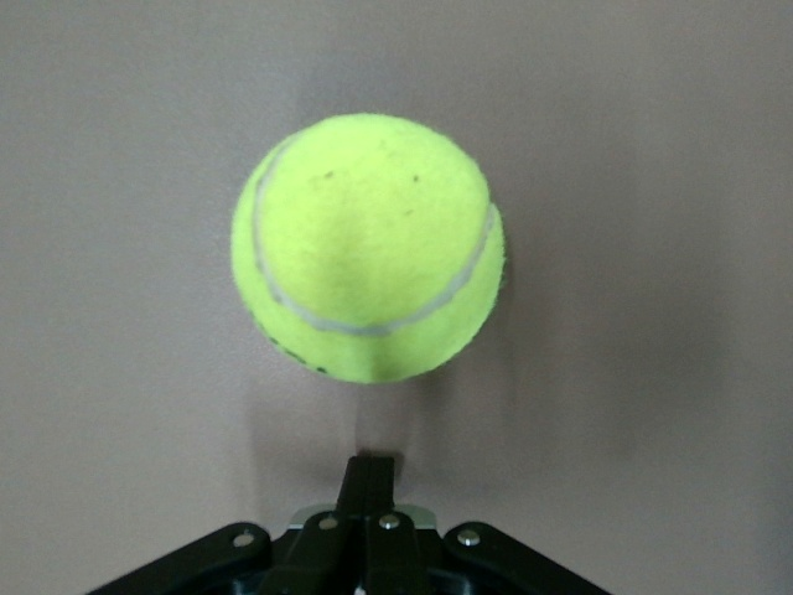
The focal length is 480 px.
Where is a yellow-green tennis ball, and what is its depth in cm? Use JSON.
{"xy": [367, 234], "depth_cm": 8.6}
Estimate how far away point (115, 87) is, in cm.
14.4
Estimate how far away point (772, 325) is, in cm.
14.7
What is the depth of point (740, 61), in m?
0.138
